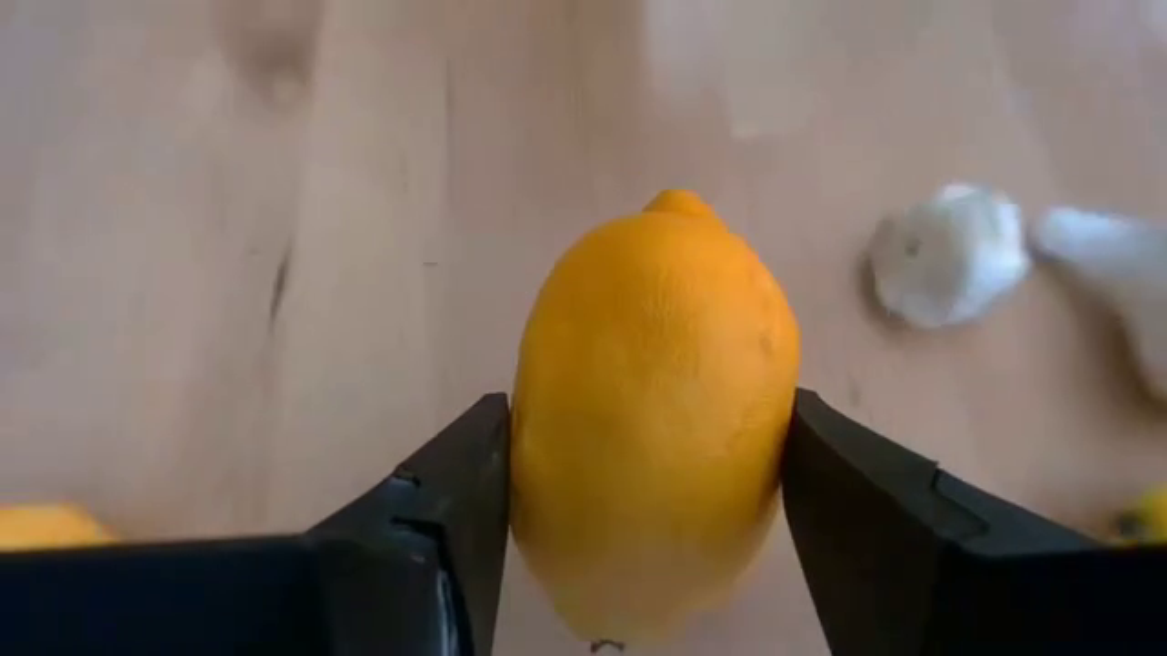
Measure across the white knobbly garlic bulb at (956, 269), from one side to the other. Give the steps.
Real size ≈ 3.1 cm
Edge pixels: (921, 204), (981, 314)
Apparent size = sqrt((981 - 921)^2 + (314 - 204)^2) = 125 px
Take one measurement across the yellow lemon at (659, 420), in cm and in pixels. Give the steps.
Real size ≈ 4.3 cm
Edge pixels: (514, 399), (783, 438)
Apparent size = sqrt((783 - 514)^2 + (438 - 399)^2) = 272 px
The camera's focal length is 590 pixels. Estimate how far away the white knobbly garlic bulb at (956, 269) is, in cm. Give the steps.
Distance = focal length * real size / apparent size = 590 * 3.1 / 125 = 14.6 cm
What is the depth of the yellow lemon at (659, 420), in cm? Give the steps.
Distance = focal length * real size / apparent size = 590 * 4.3 / 272 = 9.3 cm
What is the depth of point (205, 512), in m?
0.156
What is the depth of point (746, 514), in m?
0.091
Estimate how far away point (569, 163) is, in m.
0.190
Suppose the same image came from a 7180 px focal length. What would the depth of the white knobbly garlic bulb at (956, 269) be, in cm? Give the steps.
Distance = focal length * real size / apparent size = 7180 * 3.1 / 125 = 178.1 cm
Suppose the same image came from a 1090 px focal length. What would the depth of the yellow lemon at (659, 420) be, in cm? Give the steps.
Distance = focal length * real size / apparent size = 1090 * 4.3 / 272 = 17.2 cm
